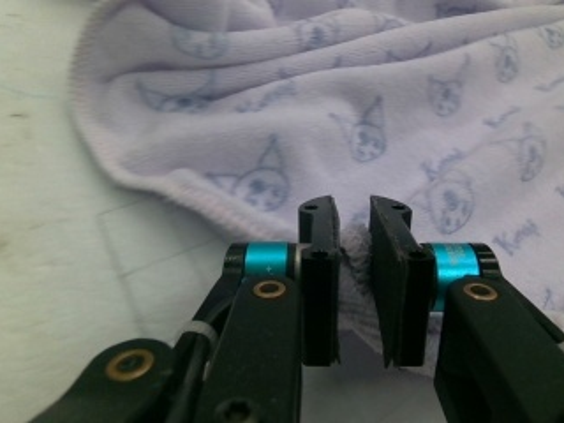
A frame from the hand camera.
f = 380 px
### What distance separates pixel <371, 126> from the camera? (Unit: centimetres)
Close to 16.0 cm.

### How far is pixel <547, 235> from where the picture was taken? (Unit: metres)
Looks like 0.145 m.

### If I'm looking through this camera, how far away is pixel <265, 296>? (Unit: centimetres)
Close to 6.8 cm.

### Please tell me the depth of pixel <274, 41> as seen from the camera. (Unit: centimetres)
I'd estimate 16.7 cm.

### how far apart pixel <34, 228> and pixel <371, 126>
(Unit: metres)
About 0.126 m.

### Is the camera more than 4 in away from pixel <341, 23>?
Yes.

